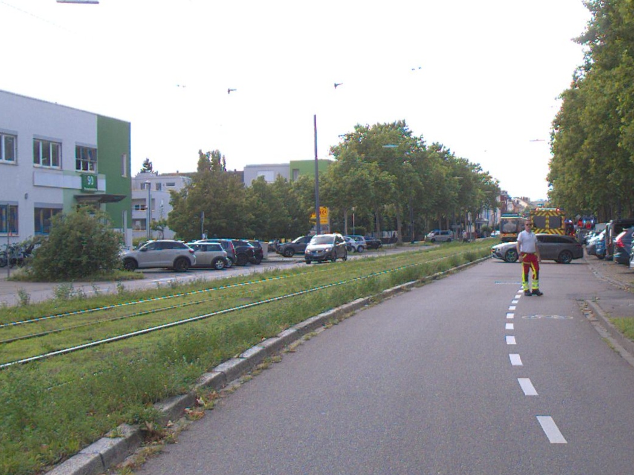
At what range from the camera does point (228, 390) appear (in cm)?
946

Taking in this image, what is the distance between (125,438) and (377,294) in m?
14.1

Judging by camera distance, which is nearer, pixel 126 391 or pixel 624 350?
pixel 126 391

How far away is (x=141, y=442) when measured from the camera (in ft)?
22.7

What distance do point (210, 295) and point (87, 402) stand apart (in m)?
16.6

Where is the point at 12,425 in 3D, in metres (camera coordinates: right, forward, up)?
(-2.19, 7.20, -1.29)

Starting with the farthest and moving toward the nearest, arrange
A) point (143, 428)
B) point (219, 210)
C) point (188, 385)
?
1. point (219, 210)
2. point (188, 385)
3. point (143, 428)

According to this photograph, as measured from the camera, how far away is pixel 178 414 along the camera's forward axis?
26.0ft

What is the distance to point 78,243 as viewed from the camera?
39968mm

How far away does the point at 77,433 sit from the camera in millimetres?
6645

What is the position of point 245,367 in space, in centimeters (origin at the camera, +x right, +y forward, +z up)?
(-78, 1071, -136)

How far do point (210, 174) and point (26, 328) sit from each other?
195ft

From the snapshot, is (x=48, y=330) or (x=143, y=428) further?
(x=48, y=330)

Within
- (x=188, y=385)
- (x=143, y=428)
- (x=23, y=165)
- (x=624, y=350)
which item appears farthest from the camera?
(x=23, y=165)

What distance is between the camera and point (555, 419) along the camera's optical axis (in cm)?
771

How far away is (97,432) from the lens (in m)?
6.88

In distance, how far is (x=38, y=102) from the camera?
58.5 m

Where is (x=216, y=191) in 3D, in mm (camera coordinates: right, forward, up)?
(-7784, 76110, 3437)

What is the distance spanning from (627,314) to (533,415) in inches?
334

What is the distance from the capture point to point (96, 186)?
6479 centimetres

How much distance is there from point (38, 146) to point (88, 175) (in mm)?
5867

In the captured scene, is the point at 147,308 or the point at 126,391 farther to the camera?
the point at 147,308

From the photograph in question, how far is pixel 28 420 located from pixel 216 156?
241ft
